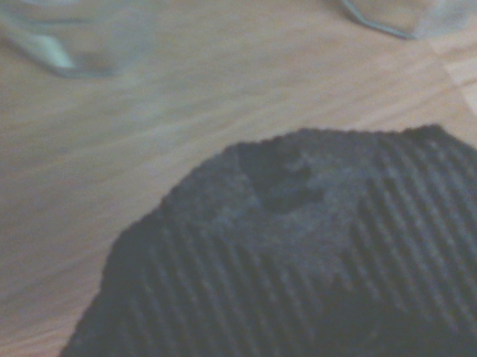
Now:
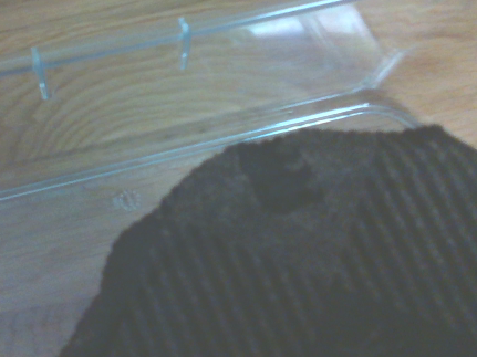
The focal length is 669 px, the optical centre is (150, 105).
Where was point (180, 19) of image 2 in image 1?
out of view
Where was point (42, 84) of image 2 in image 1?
out of view
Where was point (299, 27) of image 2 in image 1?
out of view
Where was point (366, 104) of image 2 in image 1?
out of view
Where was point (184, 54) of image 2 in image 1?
out of view
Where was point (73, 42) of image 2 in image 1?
out of view
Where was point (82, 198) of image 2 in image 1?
out of view
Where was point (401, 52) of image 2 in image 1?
out of view
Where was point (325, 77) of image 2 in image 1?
out of view
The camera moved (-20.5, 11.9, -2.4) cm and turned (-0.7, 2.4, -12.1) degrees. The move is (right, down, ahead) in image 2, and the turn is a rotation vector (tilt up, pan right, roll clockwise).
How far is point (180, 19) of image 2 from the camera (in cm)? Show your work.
Same point in image 1: out of view, so can't triangulate
Depth by eye ≈ 26.0 cm
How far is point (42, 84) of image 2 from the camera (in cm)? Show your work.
Same point in image 1: out of view, so can't triangulate
Depth by eye ≈ 24.6 cm
